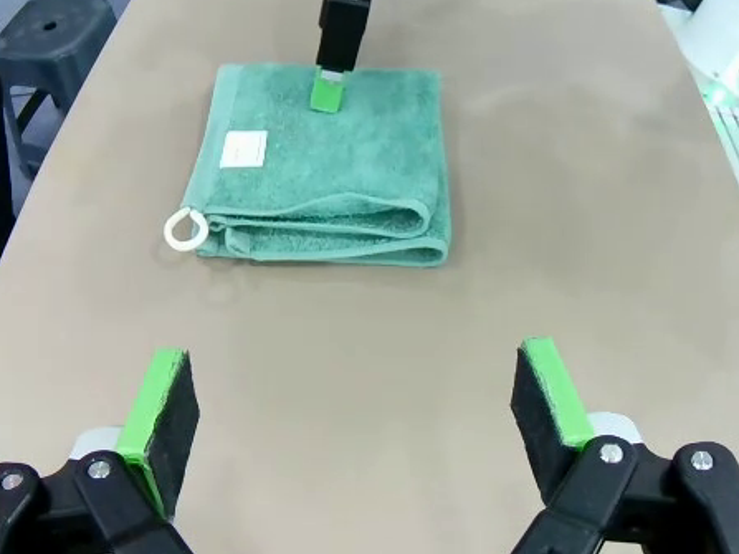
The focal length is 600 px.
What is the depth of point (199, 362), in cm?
34.8
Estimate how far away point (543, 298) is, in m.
0.392
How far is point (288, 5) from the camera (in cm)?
57.8
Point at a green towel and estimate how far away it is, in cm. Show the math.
Location: (349, 186)
Edge pixels: (197, 160), (445, 168)
Size in the image = √((445 - 197)² + (168 - 160)²) = 248 px
True size ≈ 18.1 cm
Depth = focal length × true size / size in the image = 600 × 18.1 / 248 = 43.8 cm
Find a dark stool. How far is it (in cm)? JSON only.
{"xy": [48, 47], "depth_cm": 121.7}
